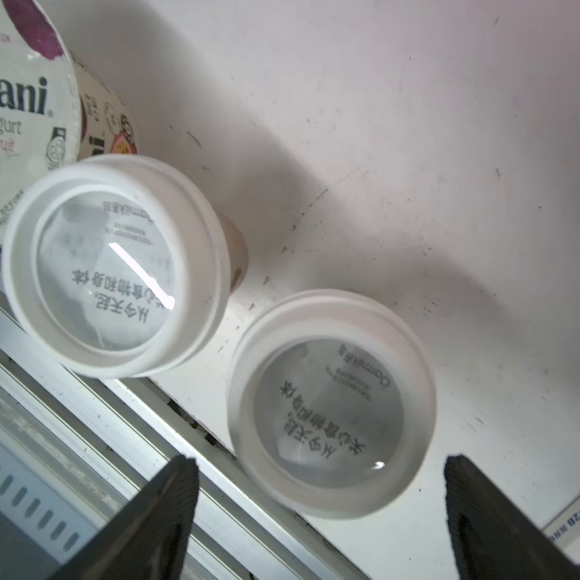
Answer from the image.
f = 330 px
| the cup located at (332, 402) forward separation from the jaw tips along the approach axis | 1.8 cm |
